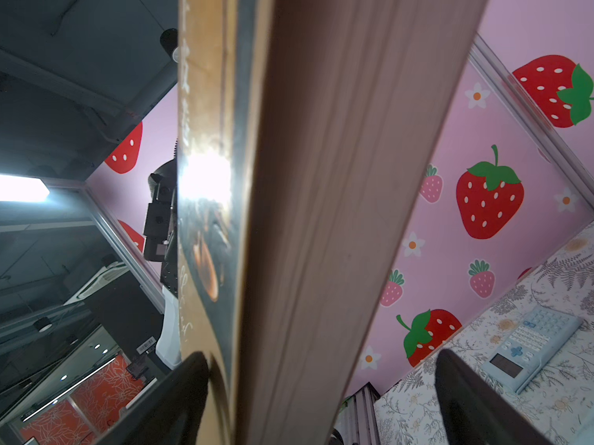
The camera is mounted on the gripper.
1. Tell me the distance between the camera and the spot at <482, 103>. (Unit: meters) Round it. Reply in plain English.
Estimated at 0.63 m.
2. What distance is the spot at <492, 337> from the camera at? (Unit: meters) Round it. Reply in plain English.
0.52 m or so.
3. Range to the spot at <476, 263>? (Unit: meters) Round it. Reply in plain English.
Estimated at 0.65 m.
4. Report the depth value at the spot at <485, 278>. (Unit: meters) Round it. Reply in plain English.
About 0.65 m.
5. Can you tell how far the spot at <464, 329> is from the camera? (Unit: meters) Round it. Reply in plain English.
I'd estimate 0.60 m.
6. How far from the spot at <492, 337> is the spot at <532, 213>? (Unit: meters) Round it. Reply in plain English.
Around 0.33 m, point to point.
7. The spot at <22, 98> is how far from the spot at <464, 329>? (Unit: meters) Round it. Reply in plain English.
3.10 m or so.
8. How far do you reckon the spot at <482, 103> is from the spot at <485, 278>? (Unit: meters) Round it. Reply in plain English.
Roughly 0.43 m in a straight line.
